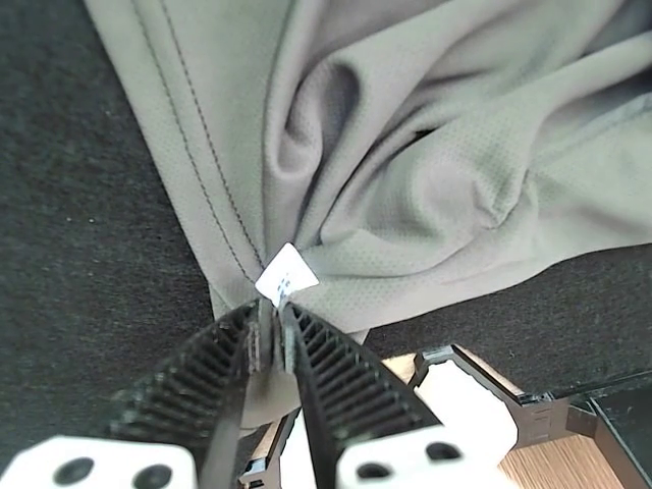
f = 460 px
Q: Range to the small white label at column 286, row 278?
A: The small white label at column 286, row 278 sits about 0.158 m away.
Q: Range to the spot at column 166, row 293?
A: The spot at column 166, row 293 sits about 0.176 m away.
Q: Range to the spot at column 182, row 174?
A: The spot at column 182, row 174 sits about 0.152 m away.
Q: Range to the spot at column 364, row 472?
A: The spot at column 364, row 472 sits about 0.079 m away.
Q: Range to the spot at column 212, row 174?
A: The spot at column 212, row 174 sits about 0.153 m away.
Q: Range to the spot at column 102, row 435?
A: The spot at column 102, row 435 sits about 0.084 m away.
Q: Report the depth value at the spot at column 175, row 376.
A: Around 0.103 m.
